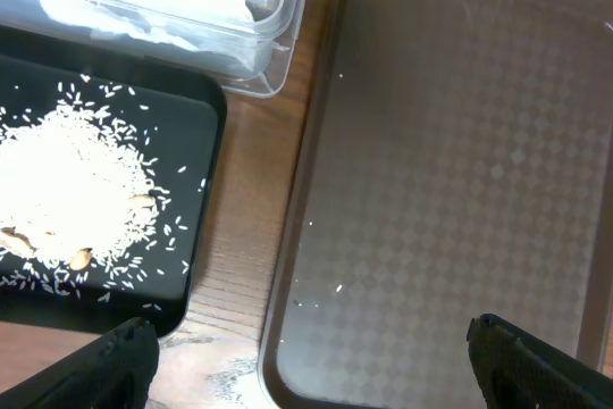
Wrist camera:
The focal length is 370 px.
(1) Need the left-right offset of the black tray at (21, 61) wrt the fingertips. (in centimeters) A rough figure will do. Digits only. Count left as positive.
Solution: 21
(2) Need the left-right offset of the brown tray at (468, 165) wrt the fingertips. (in centimeters) A rough figure will do. Digits only. Use signs: + is left.
Solution: -14
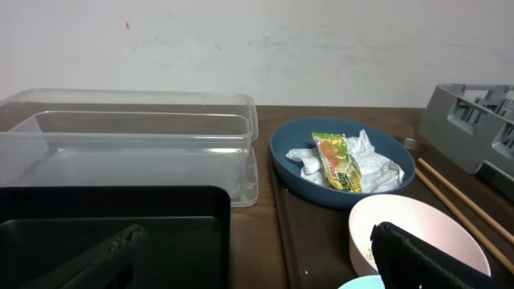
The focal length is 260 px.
(3) Need the left-right offset of the white bowl at (418, 217) wrt the fingertips. (in centimeters) A rough figure will do. Digits only. Use signs: + is left.
Solution: -18
(4) Need the left-right offset of the brown tray at (315, 233) wrt the fingertips. (in centimeters) A rough figure will do. Digits only. Count left as positive.
Solution: -7
